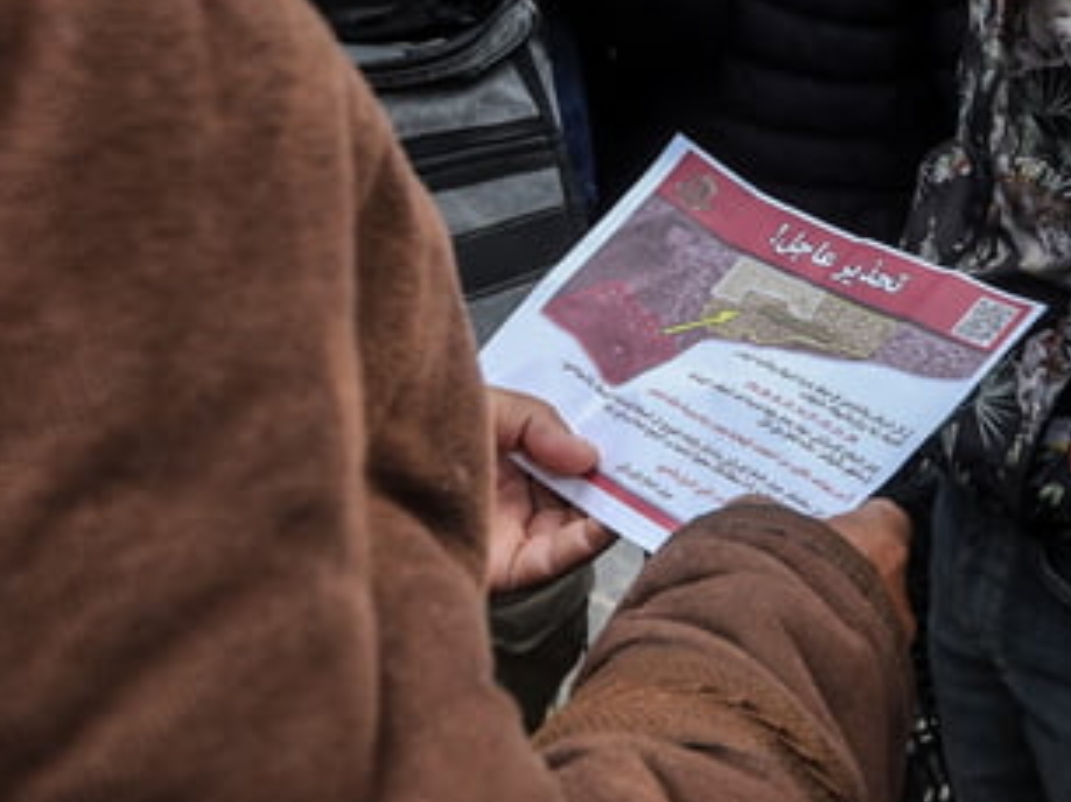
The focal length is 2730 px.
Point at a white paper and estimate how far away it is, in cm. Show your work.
Location: (743, 348)
Opposite edges: (484, 355), (1037, 313)
Span in the image = √((1037 − 484)² + (355 − 313)²) = 555 px
Actual span ≈ 26.1 cm
Distance from the camera = focal length × actual span / span in the image = 2730 × 26.1 / 555 = 128.4 cm
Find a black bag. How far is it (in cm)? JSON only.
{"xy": [460, 103], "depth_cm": 143.9}
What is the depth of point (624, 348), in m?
1.296
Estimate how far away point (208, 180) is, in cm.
79.3
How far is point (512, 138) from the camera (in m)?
1.451
